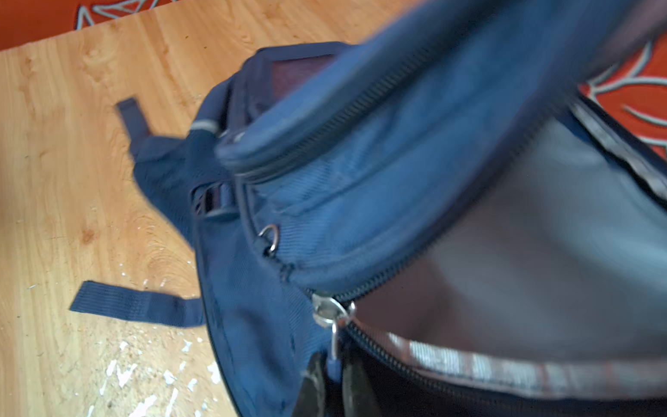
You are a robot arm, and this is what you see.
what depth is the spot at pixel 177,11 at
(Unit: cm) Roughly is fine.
47 centimeters
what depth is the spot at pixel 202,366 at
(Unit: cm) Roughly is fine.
25 centimeters
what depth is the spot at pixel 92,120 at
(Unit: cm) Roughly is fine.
36 centimeters
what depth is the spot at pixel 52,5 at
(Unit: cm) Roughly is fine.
44 centimeters
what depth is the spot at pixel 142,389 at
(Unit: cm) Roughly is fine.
24 centimeters
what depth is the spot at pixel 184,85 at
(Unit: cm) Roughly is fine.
39 centimeters
